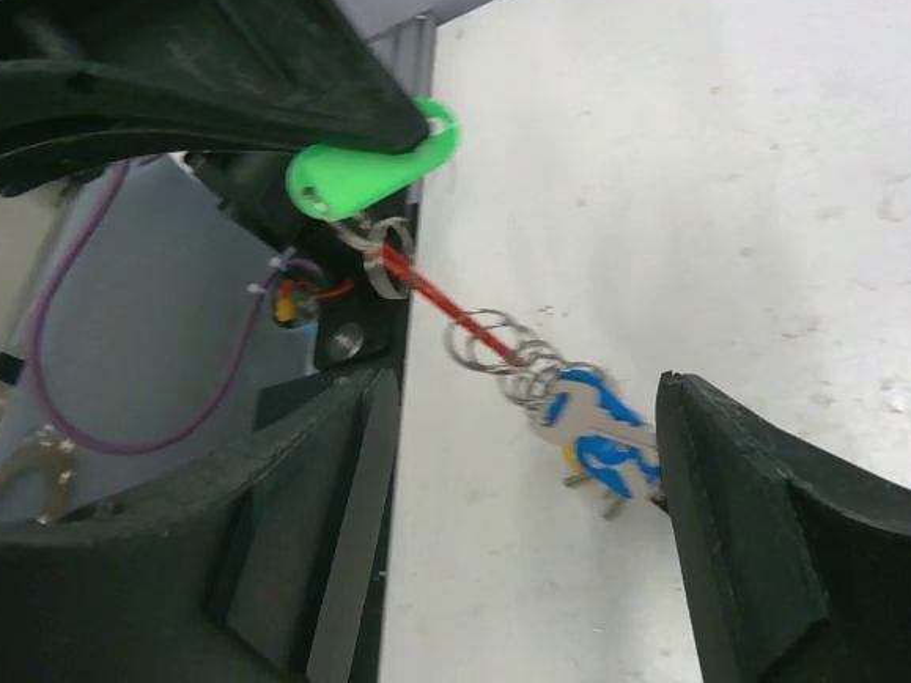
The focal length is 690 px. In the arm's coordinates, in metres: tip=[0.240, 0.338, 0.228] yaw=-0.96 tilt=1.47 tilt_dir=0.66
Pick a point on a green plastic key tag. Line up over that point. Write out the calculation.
Green plastic key tag: at (340, 180)
Going straight down, the gripper lands at: (736, 580)
Offset right in the picture ≈ -0.043 m
Offset up in the picture ≈ 0.059 m
Picture right, in the arm's axes = (cos(yaw), sin(yaw)) = (cos(-0.96), sin(-0.96)) = (0.574, -0.819)
Picture up, in the arm's axes = (-sin(yaw), cos(yaw)) = (0.819, 0.574)
Move = offset right × picture right + offset up × picture up = -0.043 × (0.574, -0.819) + 0.059 × (0.819, 0.574) = (0.024, 0.069) m
Goal = tip + move = (0.240, 0.338) + (0.024, 0.069) = (0.264, 0.407) m
Distance to move = √(0.024² + 0.069²) = 0.073 m
Lined up to begin with (within 0.02 m)? 0.073 ≥ 0.02, so no
